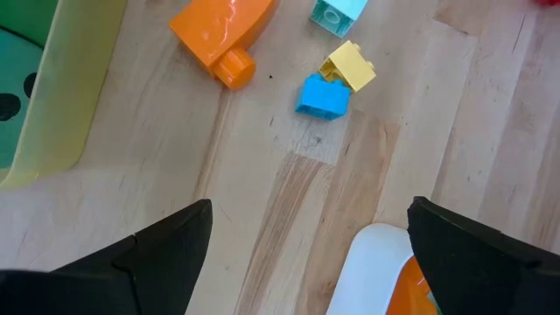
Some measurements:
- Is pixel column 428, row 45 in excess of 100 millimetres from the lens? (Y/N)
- Y
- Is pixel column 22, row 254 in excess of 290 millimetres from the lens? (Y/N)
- N
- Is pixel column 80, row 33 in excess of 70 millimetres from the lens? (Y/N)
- Y
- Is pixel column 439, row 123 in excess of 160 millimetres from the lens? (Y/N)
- Y
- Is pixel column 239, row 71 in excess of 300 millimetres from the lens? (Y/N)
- N
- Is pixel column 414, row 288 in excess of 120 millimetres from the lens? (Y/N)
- Y
